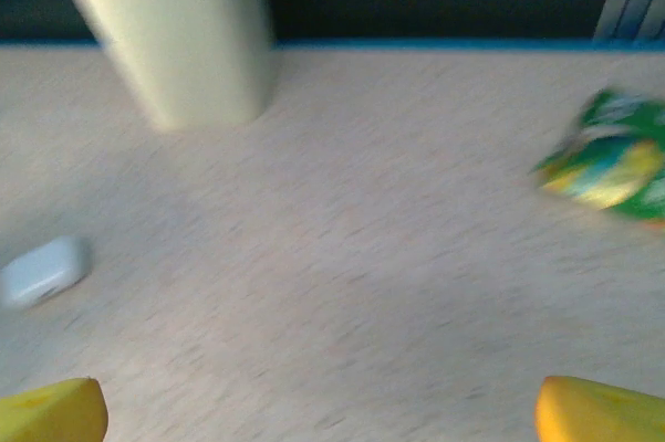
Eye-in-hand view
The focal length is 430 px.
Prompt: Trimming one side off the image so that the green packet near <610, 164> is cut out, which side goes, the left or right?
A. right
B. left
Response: A. right

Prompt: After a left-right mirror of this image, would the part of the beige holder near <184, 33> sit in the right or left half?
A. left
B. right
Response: B. right

